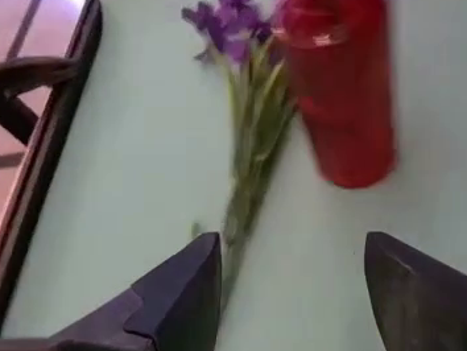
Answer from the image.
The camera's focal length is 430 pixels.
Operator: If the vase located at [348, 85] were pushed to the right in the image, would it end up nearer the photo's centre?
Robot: no
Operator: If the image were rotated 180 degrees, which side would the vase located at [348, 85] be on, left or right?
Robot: left
